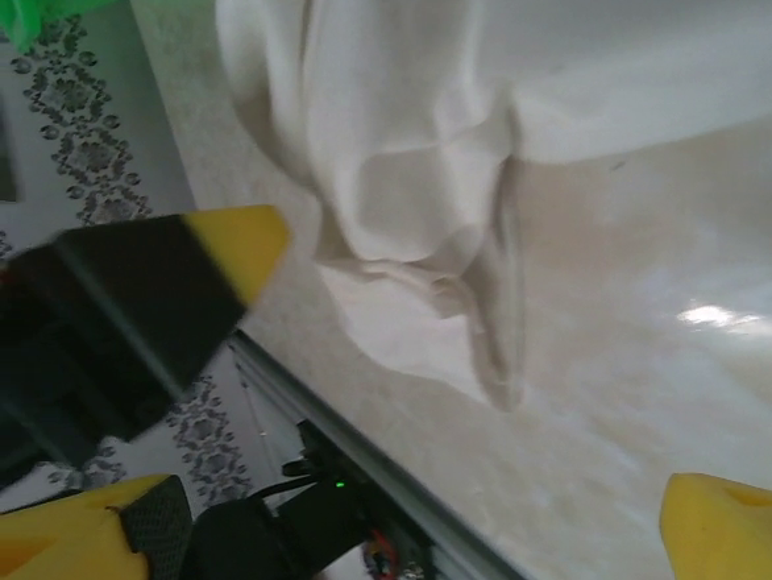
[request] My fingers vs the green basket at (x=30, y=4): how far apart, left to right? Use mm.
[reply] 226 mm left
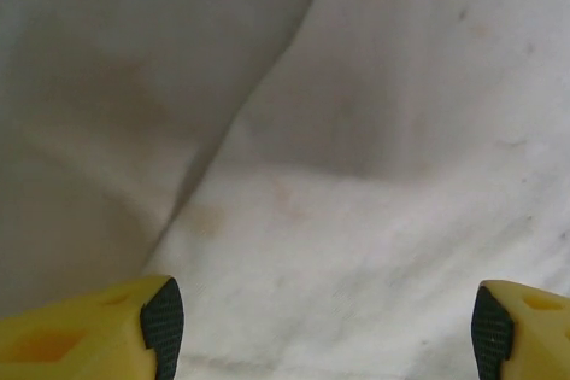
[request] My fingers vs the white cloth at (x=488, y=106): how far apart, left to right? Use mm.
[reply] 41 mm right
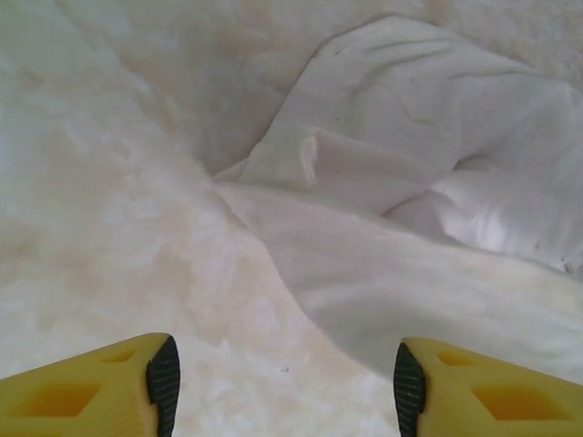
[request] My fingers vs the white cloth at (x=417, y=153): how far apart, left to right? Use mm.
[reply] 98 mm right
